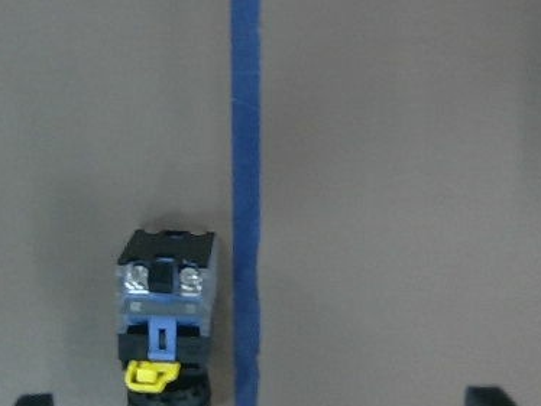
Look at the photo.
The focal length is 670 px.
(1) does pixel <240, 360> sit further than 50 cm away from the lens
(Y/N)
Solution: N
(2) does pixel <414, 208> sit further than 40 cm away from the lens
(Y/N)
Solution: N
(3) does pixel <307, 367> sit further than 20 cm away from the lens
(Y/N)
Solution: Y
(4) does pixel <473, 189> sit further than 38 cm away from the lens
(Y/N)
Solution: N
(5) does pixel <331, 234> sit further than 30 cm away from the lens
(Y/N)
Solution: N
(6) does pixel <39, 106> sit further than 40 cm away from the lens
(Y/N)
Solution: N
